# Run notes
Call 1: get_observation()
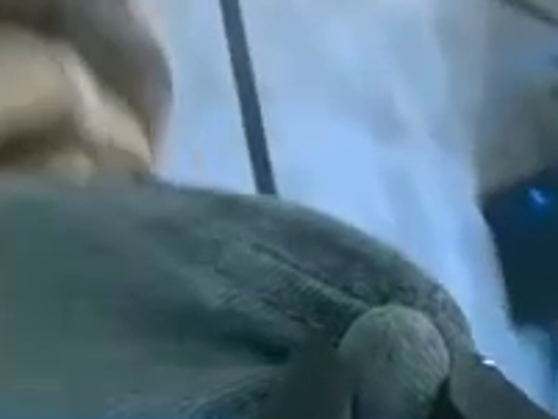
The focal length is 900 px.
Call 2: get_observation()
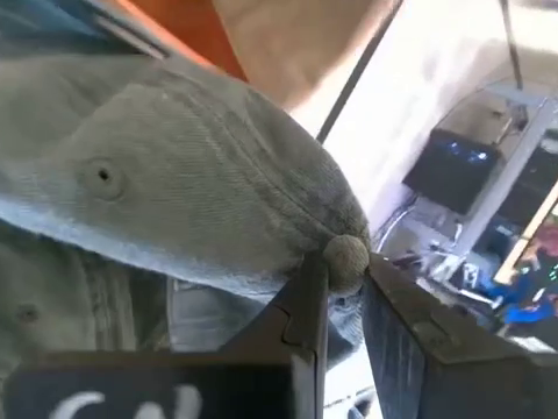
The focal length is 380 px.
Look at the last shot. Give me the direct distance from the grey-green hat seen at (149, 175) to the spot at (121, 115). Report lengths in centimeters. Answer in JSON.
{"estimate_cm": 2}
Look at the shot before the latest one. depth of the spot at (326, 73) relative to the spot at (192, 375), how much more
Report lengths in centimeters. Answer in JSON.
{"estimate_cm": 243}
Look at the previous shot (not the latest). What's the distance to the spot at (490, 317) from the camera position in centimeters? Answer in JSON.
{"estimate_cm": 281}
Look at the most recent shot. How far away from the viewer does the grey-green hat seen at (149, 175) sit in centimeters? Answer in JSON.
{"estimate_cm": 10}
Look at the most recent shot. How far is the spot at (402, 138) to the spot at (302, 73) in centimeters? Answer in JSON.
{"estimate_cm": 240}
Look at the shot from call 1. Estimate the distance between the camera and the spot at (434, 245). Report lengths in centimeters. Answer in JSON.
{"estimate_cm": 269}
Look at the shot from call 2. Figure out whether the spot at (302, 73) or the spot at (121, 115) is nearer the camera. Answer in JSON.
{"estimate": "spot at (121, 115)"}
